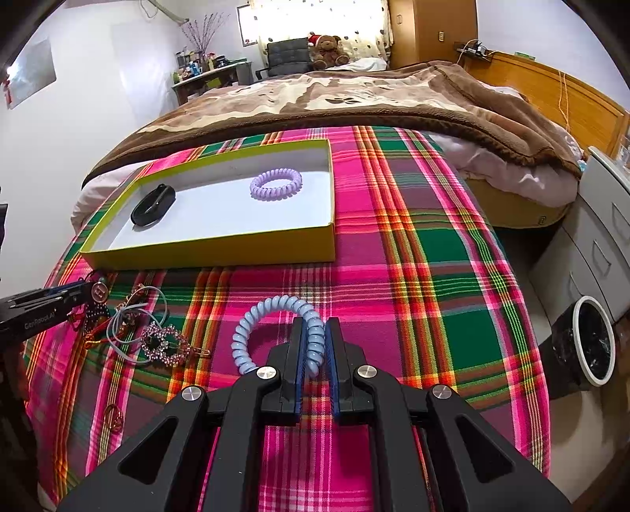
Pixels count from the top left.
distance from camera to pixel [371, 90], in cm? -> 85.4 cm
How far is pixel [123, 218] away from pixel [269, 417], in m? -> 0.325 m
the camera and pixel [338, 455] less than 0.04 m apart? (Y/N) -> N
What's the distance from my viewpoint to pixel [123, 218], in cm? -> 24.9 cm
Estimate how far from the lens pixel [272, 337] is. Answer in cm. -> 14.0 cm
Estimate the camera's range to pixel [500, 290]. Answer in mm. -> 137 mm
